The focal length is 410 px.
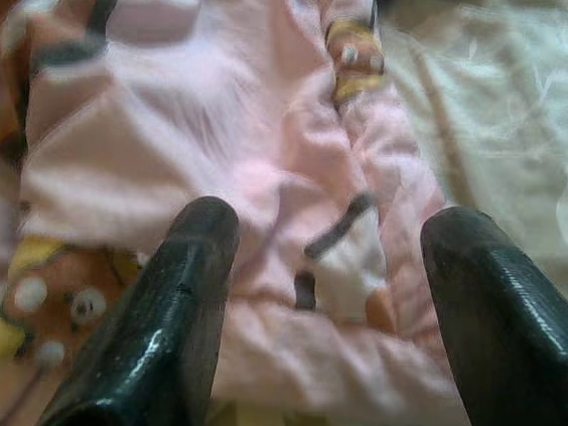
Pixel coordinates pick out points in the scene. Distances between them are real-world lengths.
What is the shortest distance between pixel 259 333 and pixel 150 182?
8.0 centimetres

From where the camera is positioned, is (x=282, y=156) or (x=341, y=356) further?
(x=282, y=156)

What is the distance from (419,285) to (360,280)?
2.8cm

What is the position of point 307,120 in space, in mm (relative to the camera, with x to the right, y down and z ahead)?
(14, -53, 229)

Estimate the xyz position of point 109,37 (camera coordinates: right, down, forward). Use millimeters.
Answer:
(-77, -78, 179)

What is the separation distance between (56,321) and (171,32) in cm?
15.2

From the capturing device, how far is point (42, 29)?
161mm

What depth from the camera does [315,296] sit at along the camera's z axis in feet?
0.624

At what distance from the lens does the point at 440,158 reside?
234 mm

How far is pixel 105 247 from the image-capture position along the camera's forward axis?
14.8cm

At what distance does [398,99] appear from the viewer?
250mm

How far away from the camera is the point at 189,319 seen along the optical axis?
63 mm

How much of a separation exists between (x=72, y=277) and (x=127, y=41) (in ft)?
0.365

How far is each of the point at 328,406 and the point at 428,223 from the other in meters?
0.119

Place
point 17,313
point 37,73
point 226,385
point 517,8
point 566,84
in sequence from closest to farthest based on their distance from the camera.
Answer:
point 17,313
point 37,73
point 226,385
point 566,84
point 517,8

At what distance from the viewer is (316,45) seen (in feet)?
0.827

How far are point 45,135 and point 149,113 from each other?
1.52 inches

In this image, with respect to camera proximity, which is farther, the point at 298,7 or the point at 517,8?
the point at 517,8

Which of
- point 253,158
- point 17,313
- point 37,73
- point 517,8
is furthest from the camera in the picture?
point 517,8

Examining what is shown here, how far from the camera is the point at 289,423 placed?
19.7 cm

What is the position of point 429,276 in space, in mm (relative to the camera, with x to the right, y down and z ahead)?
(36, 16, 100)

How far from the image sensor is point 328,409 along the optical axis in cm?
18.2
